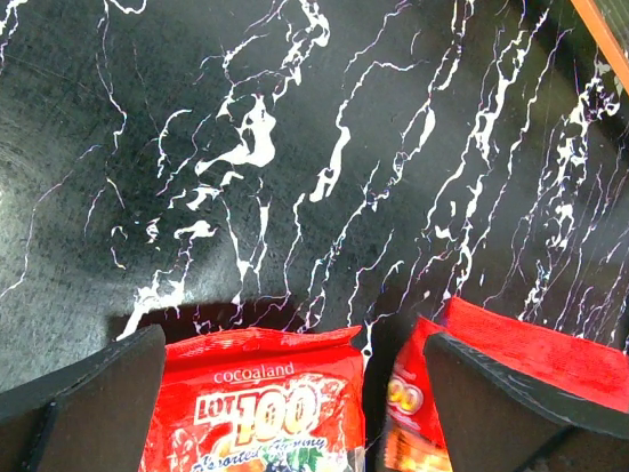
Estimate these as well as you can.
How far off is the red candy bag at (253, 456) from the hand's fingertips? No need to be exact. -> around 11 centimeters
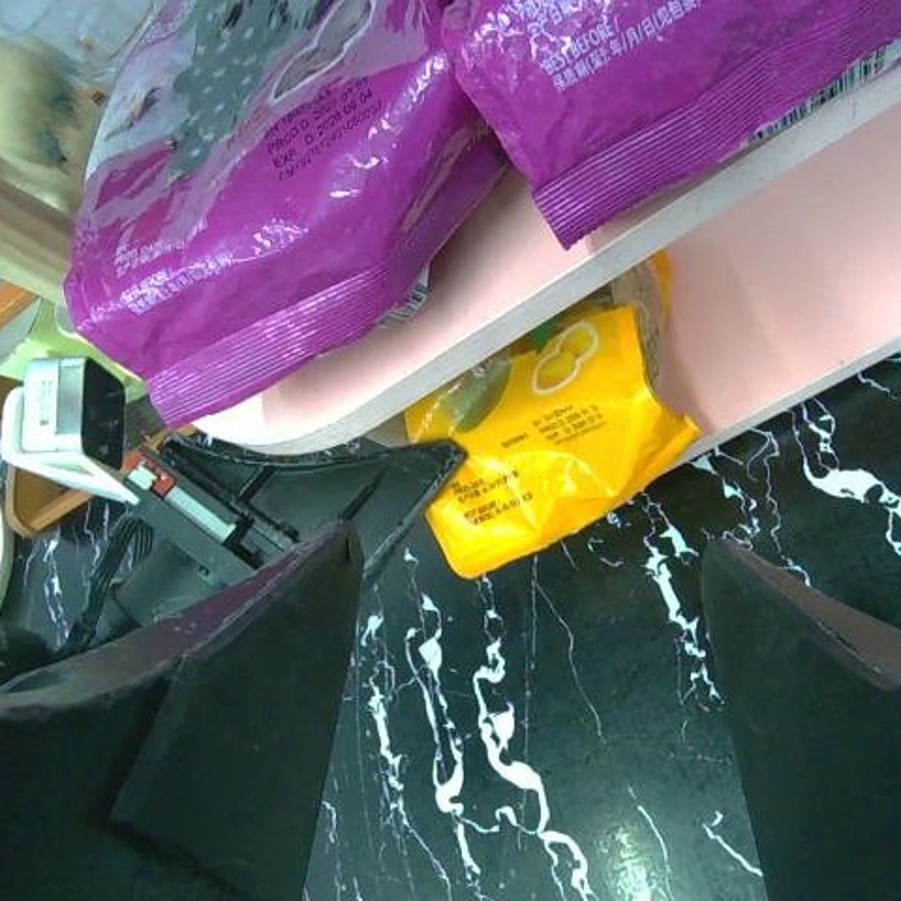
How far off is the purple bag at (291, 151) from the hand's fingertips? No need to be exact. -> around 12 centimeters
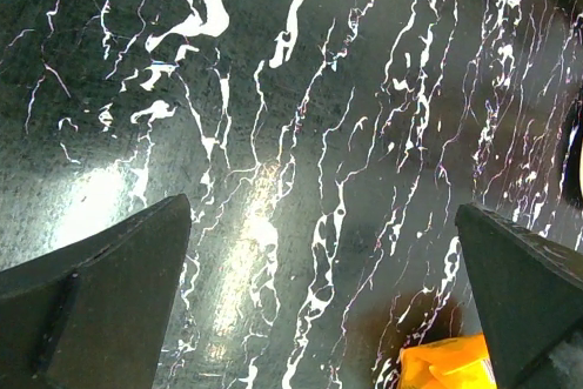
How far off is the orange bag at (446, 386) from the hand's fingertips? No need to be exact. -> around 29 centimeters
